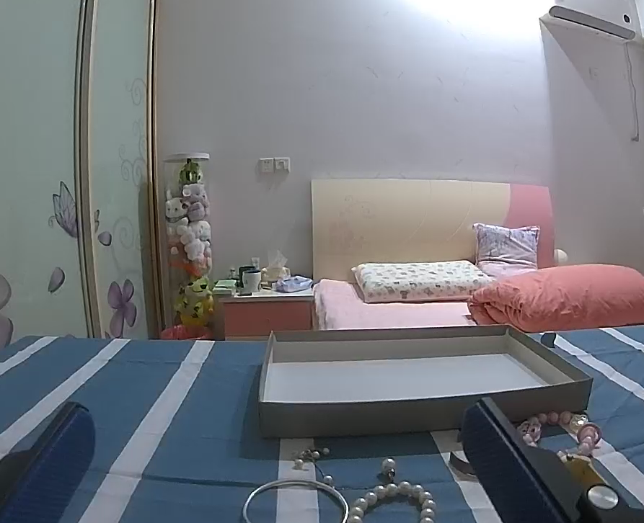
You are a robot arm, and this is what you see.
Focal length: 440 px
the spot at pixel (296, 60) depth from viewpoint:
2.35 m
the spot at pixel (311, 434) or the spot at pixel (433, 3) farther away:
The spot at pixel (433, 3)
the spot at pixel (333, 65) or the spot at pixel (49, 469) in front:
The spot at pixel (49, 469)
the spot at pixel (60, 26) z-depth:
1.23 m
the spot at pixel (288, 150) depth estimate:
2.41 m
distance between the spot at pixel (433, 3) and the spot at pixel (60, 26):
2.10 m
